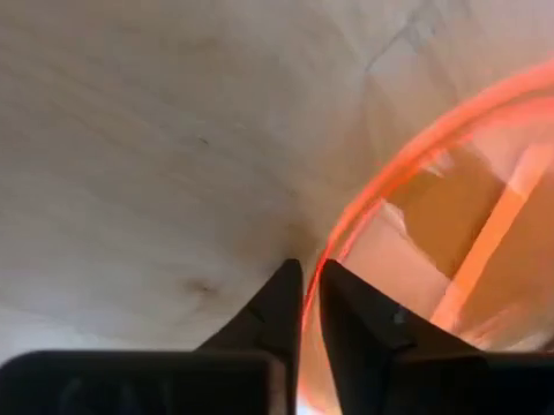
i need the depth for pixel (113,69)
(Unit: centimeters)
Around 6.7 cm.
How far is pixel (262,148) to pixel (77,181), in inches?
1.6 in
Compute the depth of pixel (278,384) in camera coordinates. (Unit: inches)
1.5 in, roughly.
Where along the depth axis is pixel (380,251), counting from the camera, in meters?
It's roughly 0.121 m from the lens.
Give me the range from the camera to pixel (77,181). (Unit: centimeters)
I'd estimate 7.6 cm.
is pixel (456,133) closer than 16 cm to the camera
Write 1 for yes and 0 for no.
1
